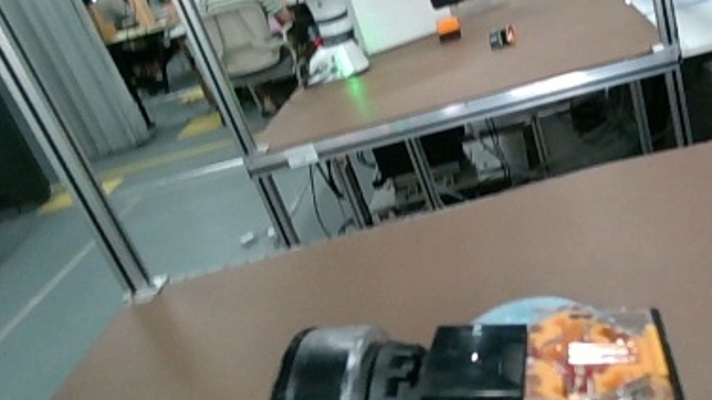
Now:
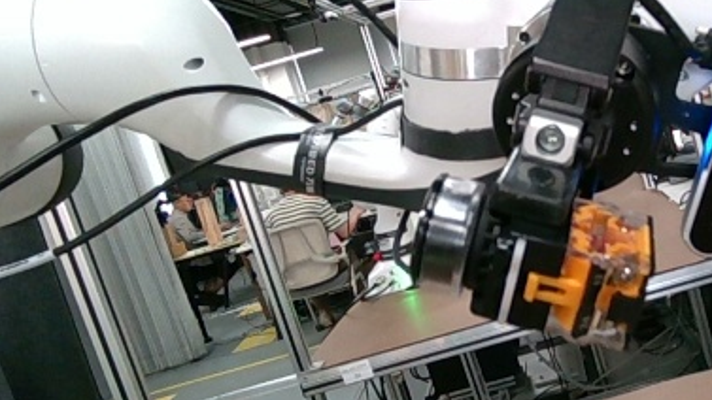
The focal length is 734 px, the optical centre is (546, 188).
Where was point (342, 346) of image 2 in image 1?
[287, 131]
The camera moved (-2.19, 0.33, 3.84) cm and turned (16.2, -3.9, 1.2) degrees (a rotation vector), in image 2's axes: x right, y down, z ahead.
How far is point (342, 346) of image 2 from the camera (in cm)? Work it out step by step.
Match in image 1: (287, 131)
Lens distortion: small
Corrected for the turn = (287, 131) rotated by (-16.2, 3.9, -1.2) degrees = (339, 345)
Shift in x = 339 - 342 = -3 px, too small to triangulate
Depth ≈ 202.5 cm
